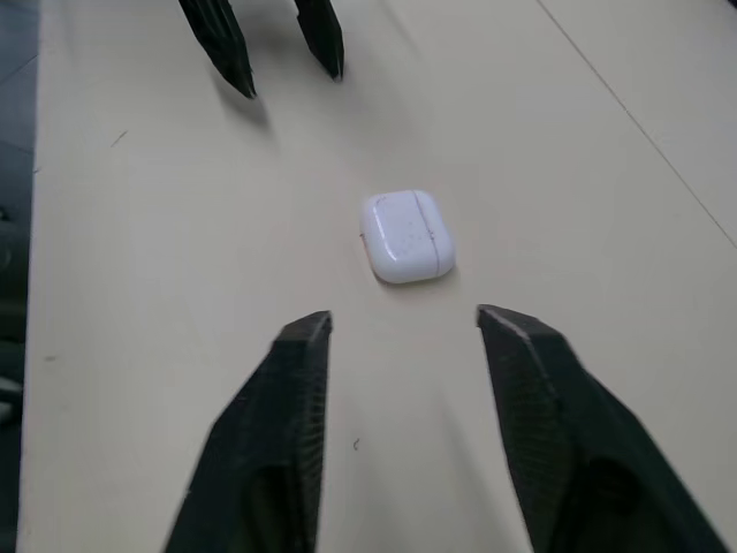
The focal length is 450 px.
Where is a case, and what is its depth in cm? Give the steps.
Position in the image: (408, 237)
Endpoints: (367, 249), (443, 224)
Size in pixels = √((443 - 367)² + (249 - 224)²) = 80 px
Physical size ≈ 4.2 cm
Distance from the camera = focal length × physical size / size in pixels = 450 × 4.2 / 80 = 23.6 cm
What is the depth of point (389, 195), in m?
0.24
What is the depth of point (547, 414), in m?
0.07
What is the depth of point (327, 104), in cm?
29.5
